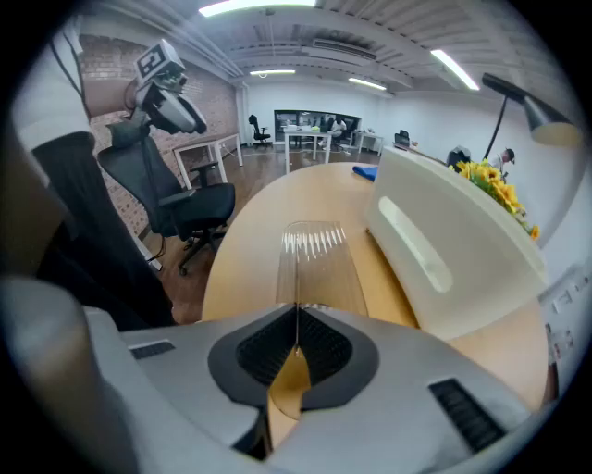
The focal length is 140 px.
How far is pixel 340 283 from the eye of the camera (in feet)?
0.484

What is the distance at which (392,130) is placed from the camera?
3.439 metres

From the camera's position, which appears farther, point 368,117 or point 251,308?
point 368,117

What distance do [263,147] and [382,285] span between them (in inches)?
209.96

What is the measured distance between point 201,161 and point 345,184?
10.963 ft

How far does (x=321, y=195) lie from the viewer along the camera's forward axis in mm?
297

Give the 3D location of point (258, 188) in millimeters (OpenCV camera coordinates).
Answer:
(-589, -726, 2034)

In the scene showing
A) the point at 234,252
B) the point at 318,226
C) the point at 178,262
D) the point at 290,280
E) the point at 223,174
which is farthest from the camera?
the point at 223,174

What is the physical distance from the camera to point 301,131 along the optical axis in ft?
6.236

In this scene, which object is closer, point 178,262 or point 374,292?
point 374,292

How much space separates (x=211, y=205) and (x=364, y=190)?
2.763 feet

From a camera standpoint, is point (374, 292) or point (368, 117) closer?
point (374, 292)

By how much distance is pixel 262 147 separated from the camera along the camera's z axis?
434.0cm

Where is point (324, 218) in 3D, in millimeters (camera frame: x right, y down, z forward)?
(46, -29, 234)

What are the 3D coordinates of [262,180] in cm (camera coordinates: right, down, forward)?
(-59.0, -92.9, 223.8)

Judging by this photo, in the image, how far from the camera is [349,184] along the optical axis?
351mm

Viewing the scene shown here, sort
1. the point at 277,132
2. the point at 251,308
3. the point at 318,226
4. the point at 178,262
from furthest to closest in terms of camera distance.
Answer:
the point at 277,132 > the point at 178,262 > the point at 318,226 > the point at 251,308

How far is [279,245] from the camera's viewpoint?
189 millimetres

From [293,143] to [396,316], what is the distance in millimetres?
5424

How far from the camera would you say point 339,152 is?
4031 mm

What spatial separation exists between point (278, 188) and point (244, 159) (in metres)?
3.731

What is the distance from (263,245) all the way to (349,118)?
20.278 ft

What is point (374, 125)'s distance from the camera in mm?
4093
